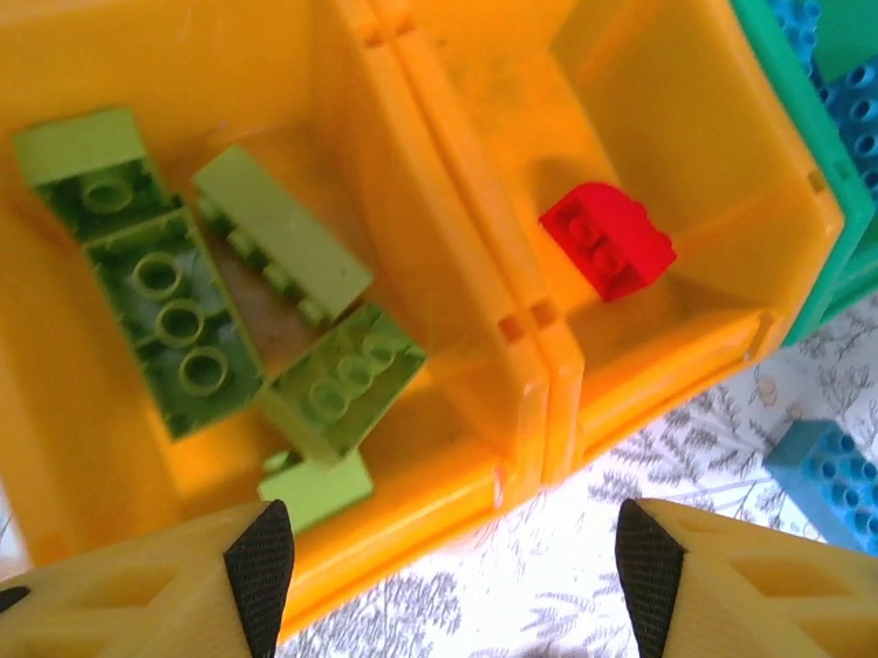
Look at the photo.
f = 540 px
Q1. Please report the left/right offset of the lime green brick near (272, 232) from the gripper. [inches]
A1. 2.3 left

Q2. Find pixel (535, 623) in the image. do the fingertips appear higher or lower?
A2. Higher.

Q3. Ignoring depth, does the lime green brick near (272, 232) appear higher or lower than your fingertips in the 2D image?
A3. Higher.

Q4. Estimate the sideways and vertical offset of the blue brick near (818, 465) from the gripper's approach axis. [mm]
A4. 158 right, 79 down

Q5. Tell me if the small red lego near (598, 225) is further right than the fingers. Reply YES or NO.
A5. YES.

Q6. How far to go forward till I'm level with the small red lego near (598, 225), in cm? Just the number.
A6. 13.4

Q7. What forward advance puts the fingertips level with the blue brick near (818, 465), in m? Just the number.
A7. 0.110

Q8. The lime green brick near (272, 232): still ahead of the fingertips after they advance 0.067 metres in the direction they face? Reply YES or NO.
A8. YES.

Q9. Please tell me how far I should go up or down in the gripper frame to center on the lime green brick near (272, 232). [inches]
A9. 1.0 up

